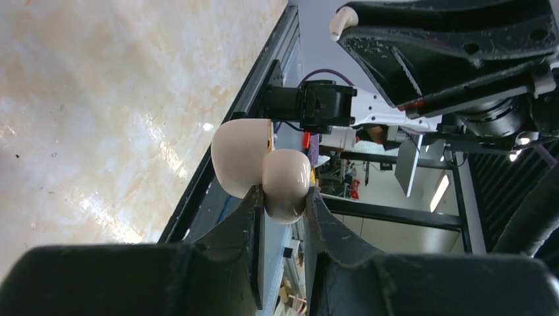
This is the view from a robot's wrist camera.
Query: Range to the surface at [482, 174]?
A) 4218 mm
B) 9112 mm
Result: A
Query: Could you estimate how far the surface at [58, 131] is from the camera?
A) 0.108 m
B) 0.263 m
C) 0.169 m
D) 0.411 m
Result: C
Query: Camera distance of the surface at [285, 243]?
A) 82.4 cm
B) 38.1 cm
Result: A
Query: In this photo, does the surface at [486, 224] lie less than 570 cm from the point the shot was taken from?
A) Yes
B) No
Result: A
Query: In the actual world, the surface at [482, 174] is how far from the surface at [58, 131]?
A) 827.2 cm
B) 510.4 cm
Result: B
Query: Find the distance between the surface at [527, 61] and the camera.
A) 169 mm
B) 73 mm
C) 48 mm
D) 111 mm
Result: A
